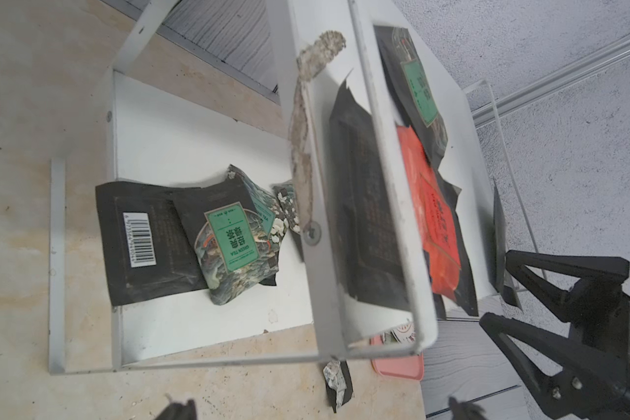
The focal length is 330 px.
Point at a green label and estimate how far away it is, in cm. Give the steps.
Pixel: (228, 222)
Opposite edges: (222, 207), (246, 264)
Apparent span = sqrt((246 - 222)^2 + (264 - 207)^2) = 62 px
True span ≈ 4.9 cm
Depth = focal length * true span / apparent span = 330 * 4.9 / 62 = 26.1 cm
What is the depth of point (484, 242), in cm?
24.2
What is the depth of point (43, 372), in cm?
29.5
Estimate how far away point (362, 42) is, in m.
0.10
